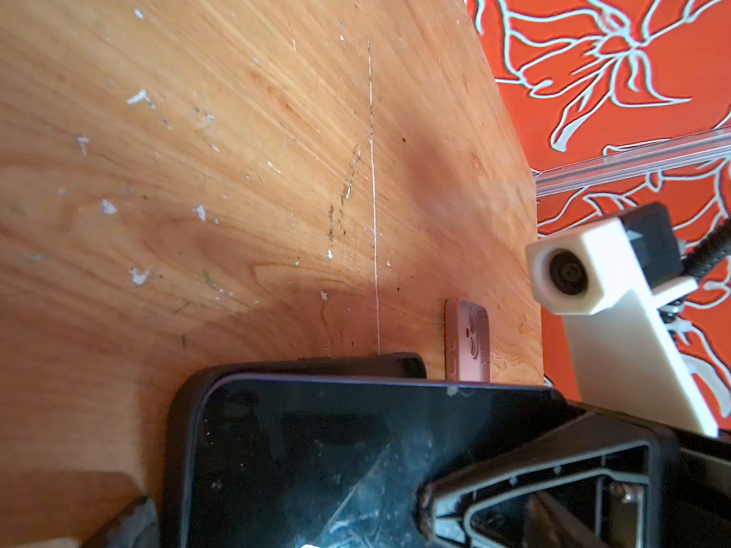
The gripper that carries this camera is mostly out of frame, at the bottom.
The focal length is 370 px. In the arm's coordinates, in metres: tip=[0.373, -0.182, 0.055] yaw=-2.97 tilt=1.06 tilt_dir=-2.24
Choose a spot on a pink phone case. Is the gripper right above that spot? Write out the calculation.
Pink phone case: at (468, 349)
Spot straight below the gripper: (279, 501)
Offset right in the picture: about 0.235 m
Offset up in the picture: about 0.048 m
Picture right, in the arm's axes = (cos(yaw), sin(yaw)) = (cos(-2.97), sin(-2.97)) = (-0.985, -0.171)
Picture up, in the arm's axes = (-sin(yaw), cos(yaw)) = (0.171, -0.985)
Move = offset right * picture right + offset up * picture up = 0.235 * (-0.985, -0.171) + 0.048 * (0.171, -0.985) = (-0.223, -0.087) m
Goal = tip + move = (0.373, -0.182) + (-0.223, -0.087) = (0.150, -0.269) m
Length of the move = sqrt((-0.223)^2 + (-0.087)^2) = 0.239 m
Lined up (within 0.02 m)? 0.239 >= 0.02, so no
